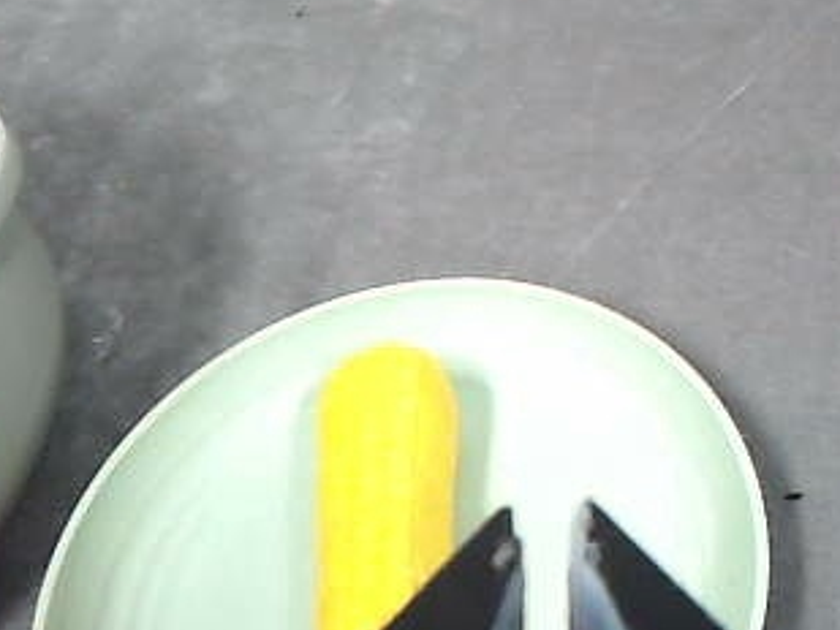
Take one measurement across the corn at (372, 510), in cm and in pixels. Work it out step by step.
Physical size ≈ 3.9 cm
Endpoints: (316, 510), (455, 510)
Size in the image = 455 − 316 = 139 px
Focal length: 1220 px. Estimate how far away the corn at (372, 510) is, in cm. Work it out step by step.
Distance from the camera = focal length × physical size ÷ size in the image = 1220 × 3.9 ÷ 139 = 34.2 cm
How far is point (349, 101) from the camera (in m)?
0.507
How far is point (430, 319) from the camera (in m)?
0.395
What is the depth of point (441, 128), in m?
0.487
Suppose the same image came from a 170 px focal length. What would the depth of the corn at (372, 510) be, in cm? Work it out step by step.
Distance from the camera = focal length × physical size ÷ size in the image = 170 × 3.9 ÷ 139 = 4.8 cm
